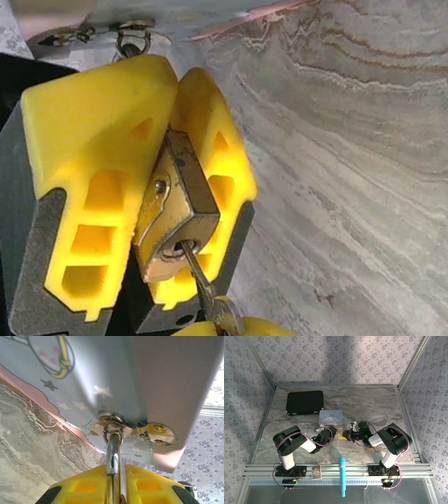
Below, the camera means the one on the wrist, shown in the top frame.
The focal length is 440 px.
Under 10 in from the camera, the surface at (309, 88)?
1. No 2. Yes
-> 2.
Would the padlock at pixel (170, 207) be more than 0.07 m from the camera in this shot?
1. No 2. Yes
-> 2.
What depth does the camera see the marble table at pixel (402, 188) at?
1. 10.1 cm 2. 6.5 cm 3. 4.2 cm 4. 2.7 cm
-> 1.
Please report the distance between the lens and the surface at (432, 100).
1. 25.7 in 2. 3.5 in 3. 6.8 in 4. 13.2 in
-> 2.
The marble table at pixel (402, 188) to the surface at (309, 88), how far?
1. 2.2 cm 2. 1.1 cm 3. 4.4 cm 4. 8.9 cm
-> 3.
